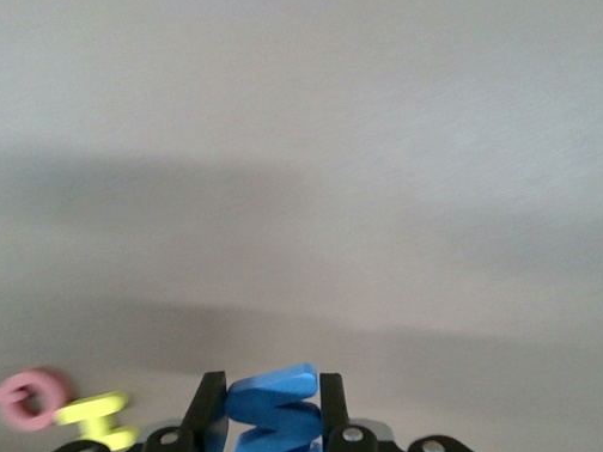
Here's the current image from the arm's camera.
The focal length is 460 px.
Judging by eye, the spot at x=497, y=231 is 23.5 cm from the camera.
The spot at x=278, y=384 sits 14.4 cm from the camera.
Looking through the camera, the spot at x=72, y=399 is about 24.7 cm away.
From the lens, the spot at x=385, y=128 is about 22.9 cm away.
The estimated depth of the spot at x=364, y=61 from the camera is 22.5 cm.
The distance between the lens and the spot at x=184, y=364 is 24.4 cm.
